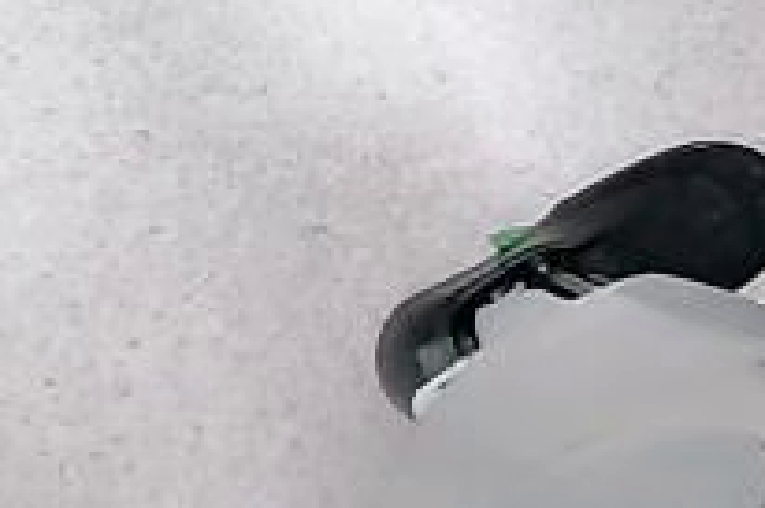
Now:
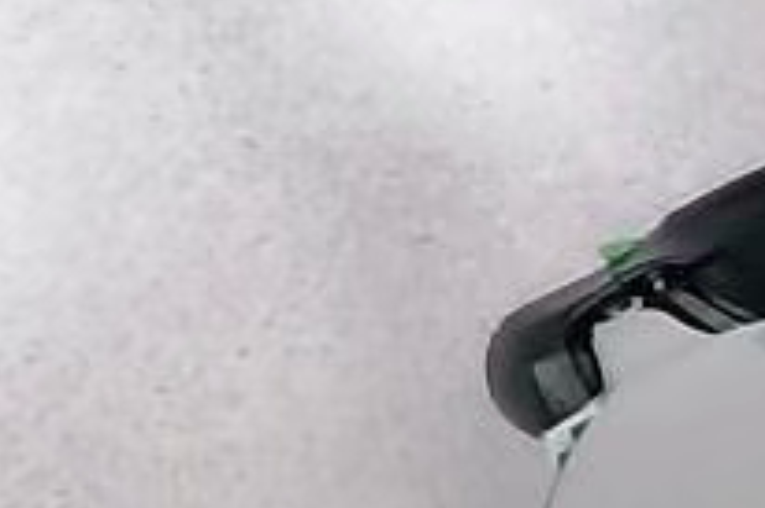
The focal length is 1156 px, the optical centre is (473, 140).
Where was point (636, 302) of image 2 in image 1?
[519, 285]
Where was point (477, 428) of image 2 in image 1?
[366, 417]
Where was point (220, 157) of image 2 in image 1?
[115, 149]
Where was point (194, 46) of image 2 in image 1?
[90, 38]
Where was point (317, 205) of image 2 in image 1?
[212, 197]
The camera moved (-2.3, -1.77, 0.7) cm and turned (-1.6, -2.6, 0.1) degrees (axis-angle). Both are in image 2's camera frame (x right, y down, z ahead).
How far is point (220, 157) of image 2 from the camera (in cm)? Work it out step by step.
Match in image 1: (115, 149)
Lens distortion: small
Without the rotation = (115, 149) rotated by (1.6, 2.6, -0.1) degrees = (172, 117)
Parallax in x = 172 − 220 = -48 px
Pixels from centre = 172 − 473 = -301 px
Depth = (focal length × move right − pixels from centre × move ahead) ÷ parallax = (1156 × (-2.3) − (-301) × 0.7) ÷ (-48) = (-2658.8 − (-210.7)) ÷ (-48) = -2448.1 ÷ (-48) = 51.0 cm
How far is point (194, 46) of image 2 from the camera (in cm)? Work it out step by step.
Match in image 1: (90, 38)
Lens distortion: small
Without the rotation = (90, 38) rotated by (1.6, 2.6, -0.1) degrees = (146, 8)
Parallax in x = 146 − 194 = -48 px
Pixels from centre = 146 − 473 = -327 px
Depth = (focal length × move right − pixels from centre × move ahead) ÷ parallax = (1156 × (-2.3) − (-327) × 0.7) ÷ (-48) = (-2658.8 − (-228.9)) ÷ (-48) = -2429.9 ÷ (-48) = 50.6 cm
